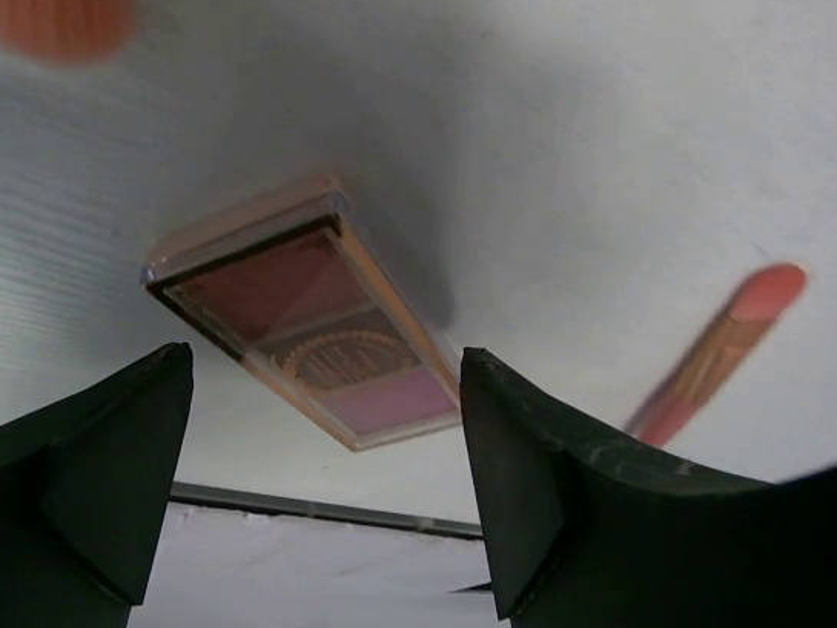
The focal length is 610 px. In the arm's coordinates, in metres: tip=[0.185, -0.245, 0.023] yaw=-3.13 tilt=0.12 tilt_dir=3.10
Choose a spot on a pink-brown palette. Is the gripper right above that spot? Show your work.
Pink-brown palette: pixel (303, 317)
Going straight down, the gripper lands at: (321, 342)
Gap right in the image ~ -0.004 m
Gap up in the image ~ 0.011 m
Image right, in the arm's axes = (cos(yaw), sin(yaw)) = (cos(-3.13), sin(-3.13)) = (-1.000, -0.012)
Image up, in the arm's axes = (-sin(yaw), cos(yaw)) = (0.012, -1.000)
Move = gap right * image right + gap up * image up = -0.004 * (-1.000, -0.012) + 0.011 * (0.012, -1.000) = (0.004, -0.011) m
New position = tip + move = (0.185, -0.245) + (0.004, -0.011) = (0.189, -0.256) m
Length of the move = sqrt(0.004**2 + (-0.011)**2) = 0.012 m
Lined up (within 0.02 m)? 0.012 < 0.02, so yes
